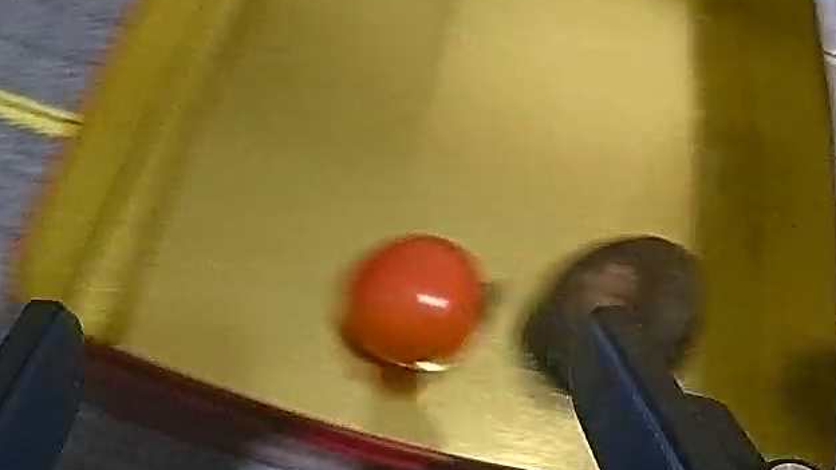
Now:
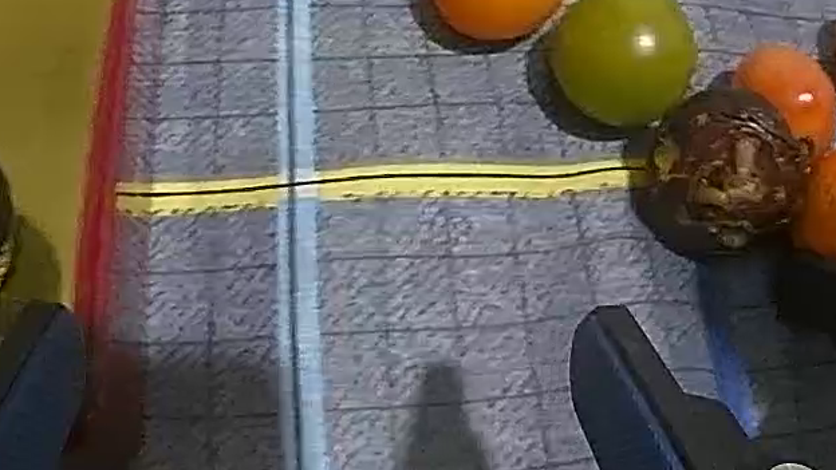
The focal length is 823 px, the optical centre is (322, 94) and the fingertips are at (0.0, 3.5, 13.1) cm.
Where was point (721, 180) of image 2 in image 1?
out of view
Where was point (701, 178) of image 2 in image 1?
out of view
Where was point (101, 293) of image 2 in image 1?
[833, 400]
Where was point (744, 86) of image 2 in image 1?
out of view
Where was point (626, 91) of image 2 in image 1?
out of view
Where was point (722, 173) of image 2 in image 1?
out of view
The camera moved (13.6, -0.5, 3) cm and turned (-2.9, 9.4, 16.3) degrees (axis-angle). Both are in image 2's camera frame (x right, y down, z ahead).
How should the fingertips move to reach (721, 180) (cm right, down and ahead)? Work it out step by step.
In image 1: out of view, so can't triangulate
Depth by eye ≈ 16.7 cm
Right of the camera ≈ 8.9 cm
Down from the camera ≈ 1.9 cm
From the fingertips = (right, down, depth) - fingertips = (8.9, 1.9, 16.7) - (0.0, 3.5, 13.1) = (8.9, -1.6, 3.6) cm
If I closed now, would that point be between the fingertips? no
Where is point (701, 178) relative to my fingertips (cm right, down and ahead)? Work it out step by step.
In image 1: out of view, so can't triangulate
Depth by eye ≈ 17.0 cm
Right of the camera ≈ 8.5 cm
Down from the camera ≈ 1.9 cm
From the fingertips = (right, down, depth) - fingertips = (8.5, 1.9, 17.0) - (0.0, 3.5, 13.1) = (8.5, -1.6, 3.9) cm
If I closed now, would that point be between the fingertips? no
